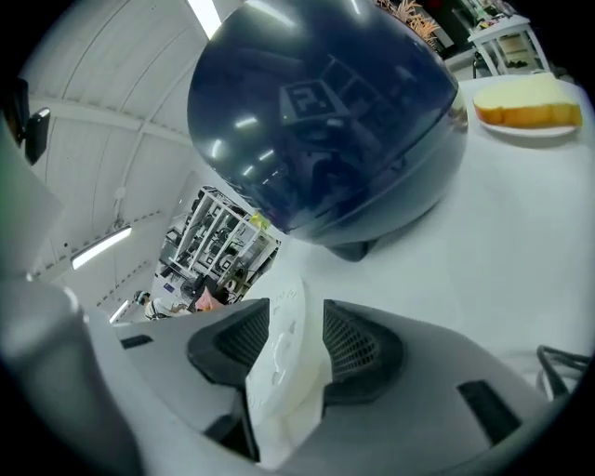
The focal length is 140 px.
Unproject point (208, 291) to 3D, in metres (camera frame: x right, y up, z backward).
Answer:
(-1.572, -1.052, -2.162)

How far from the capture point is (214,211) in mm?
2568

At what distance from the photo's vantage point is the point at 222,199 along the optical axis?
2.668m

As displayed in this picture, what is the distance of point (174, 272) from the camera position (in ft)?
16.982

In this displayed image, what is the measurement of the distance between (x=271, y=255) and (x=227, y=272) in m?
1.086

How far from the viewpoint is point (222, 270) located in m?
3.013

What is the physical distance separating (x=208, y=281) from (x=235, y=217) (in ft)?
4.896

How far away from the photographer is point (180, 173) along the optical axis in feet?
7.867

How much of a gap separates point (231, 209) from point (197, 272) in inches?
71.00

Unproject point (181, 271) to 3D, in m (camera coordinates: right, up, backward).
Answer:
(-5.323, -1.822, -5.310)

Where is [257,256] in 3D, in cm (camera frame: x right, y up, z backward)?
(-94.7, -56.0, -325.5)

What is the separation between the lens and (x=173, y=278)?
4.880 meters

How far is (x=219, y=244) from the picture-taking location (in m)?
2.749

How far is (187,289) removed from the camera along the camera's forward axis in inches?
173.08

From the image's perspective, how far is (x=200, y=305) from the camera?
2.109 meters

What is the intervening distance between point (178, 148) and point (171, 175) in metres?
0.634
